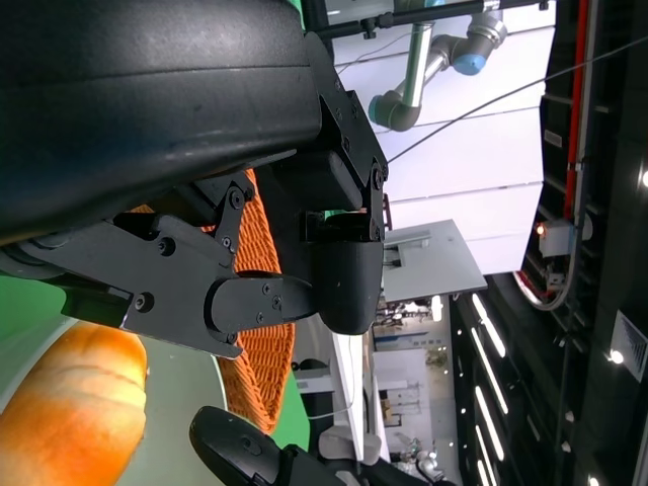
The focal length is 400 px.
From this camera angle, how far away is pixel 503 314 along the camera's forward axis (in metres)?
5.599

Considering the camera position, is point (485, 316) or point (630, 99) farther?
point (485, 316)

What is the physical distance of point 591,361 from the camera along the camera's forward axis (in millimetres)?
4348

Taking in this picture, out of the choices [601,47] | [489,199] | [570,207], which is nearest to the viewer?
[489,199]

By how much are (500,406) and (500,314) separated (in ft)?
4.386

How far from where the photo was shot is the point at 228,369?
37.1 centimetres

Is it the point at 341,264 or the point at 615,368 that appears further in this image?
the point at 615,368

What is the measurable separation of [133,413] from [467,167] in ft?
6.788

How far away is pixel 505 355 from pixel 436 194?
14.305 feet

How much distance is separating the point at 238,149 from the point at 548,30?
2.099 metres

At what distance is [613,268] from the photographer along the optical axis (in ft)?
12.618

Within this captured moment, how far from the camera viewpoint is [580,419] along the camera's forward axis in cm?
471.7

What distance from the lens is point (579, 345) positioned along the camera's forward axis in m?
4.685

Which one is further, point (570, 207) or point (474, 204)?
point (570, 207)

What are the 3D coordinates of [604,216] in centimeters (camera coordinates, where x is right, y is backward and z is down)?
(285.8, -407.1, -29.1)

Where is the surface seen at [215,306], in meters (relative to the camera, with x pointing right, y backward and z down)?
(-0.030, -0.103, 0.016)

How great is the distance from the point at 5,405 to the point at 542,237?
5308 millimetres

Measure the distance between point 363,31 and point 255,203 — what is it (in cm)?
50.2

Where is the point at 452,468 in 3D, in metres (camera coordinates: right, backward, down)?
(1.812, -5.842, 3.350)

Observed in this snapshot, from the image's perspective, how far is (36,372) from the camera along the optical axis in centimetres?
14.9

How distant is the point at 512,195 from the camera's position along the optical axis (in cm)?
208.1

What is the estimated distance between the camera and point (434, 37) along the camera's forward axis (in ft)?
5.204

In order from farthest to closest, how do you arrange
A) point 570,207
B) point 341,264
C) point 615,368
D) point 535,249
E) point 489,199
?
point 535,249
point 570,207
point 615,368
point 489,199
point 341,264
